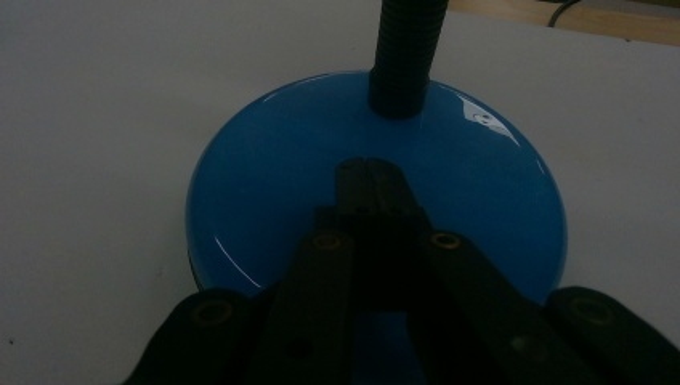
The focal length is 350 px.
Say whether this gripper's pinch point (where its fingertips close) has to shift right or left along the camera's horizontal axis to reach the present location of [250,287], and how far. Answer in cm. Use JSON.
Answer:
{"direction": "left", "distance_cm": 3.3}

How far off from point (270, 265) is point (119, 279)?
63mm

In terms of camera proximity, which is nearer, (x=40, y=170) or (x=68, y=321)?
(x=68, y=321)

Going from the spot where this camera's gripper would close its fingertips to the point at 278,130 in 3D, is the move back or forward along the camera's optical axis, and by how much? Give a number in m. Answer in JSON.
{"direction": "forward", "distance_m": 0.025}

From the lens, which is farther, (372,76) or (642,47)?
(642,47)

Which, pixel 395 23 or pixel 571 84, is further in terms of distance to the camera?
pixel 571 84

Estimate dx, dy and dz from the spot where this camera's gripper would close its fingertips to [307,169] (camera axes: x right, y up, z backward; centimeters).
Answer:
(-2.0, 1.5, -1.2)

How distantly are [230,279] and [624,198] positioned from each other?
6.63 inches

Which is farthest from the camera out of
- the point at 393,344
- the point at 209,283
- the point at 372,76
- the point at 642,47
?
the point at 642,47

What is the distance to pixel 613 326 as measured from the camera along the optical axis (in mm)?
54

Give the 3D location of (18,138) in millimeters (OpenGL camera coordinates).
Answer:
(-156, 26, -168)

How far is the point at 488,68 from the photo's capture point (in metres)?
0.22

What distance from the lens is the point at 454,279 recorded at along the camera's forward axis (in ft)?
0.20

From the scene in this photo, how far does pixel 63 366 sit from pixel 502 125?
0.17 meters

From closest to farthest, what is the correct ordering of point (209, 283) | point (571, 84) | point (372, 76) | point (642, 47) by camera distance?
point (209, 283)
point (372, 76)
point (571, 84)
point (642, 47)

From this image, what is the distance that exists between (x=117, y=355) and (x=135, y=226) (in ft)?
0.16

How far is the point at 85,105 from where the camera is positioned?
0.18 metres

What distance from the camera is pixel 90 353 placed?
108 millimetres

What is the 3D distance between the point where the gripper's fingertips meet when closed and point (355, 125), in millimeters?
43

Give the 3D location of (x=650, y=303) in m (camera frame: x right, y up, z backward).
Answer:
(0.110, -0.040, -0.123)

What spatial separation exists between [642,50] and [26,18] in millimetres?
426

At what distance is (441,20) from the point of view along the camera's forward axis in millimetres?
120

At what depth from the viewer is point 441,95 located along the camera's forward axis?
153mm

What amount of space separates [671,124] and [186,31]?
0.30m

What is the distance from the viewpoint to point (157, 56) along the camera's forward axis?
217 mm

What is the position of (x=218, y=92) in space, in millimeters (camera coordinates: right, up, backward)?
(-68, 56, -195)

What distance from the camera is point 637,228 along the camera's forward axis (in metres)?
0.14
